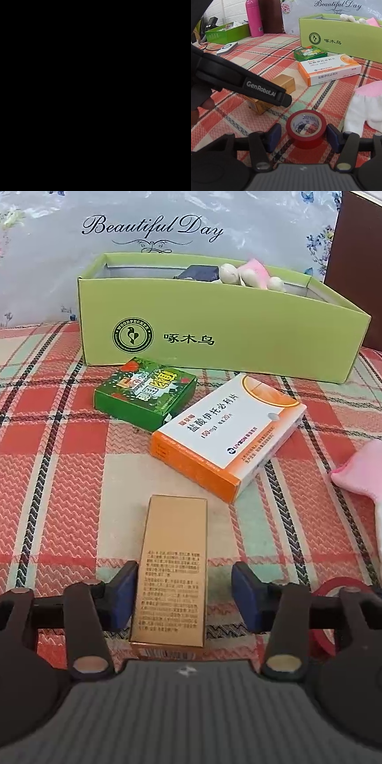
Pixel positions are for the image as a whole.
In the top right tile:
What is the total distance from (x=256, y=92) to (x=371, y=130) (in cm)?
14.7

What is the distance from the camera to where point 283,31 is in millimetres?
581

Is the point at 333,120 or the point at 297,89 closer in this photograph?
the point at 333,120

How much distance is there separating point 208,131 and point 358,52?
1.161 ft

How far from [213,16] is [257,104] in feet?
3.629

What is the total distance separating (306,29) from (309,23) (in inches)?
0.71

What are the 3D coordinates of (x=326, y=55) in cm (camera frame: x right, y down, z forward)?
(9.3, -9.2, 30.3)

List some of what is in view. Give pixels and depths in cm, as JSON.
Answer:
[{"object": "red tape roll", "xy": [305, 127], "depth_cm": 14.9}]

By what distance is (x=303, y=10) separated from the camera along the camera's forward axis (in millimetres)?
461

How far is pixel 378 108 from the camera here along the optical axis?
0.146 metres

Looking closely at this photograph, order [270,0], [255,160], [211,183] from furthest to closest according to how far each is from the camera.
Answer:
[270,0] → [255,160] → [211,183]

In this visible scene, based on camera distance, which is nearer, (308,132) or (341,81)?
(308,132)

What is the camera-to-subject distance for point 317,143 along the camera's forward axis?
0.134 m

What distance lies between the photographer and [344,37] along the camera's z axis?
291 mm

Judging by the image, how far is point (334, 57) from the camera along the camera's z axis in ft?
0.902

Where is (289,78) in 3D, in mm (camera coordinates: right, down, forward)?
(5, -28, 223)

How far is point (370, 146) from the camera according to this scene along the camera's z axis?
3.05 inches

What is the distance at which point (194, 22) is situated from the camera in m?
0.085
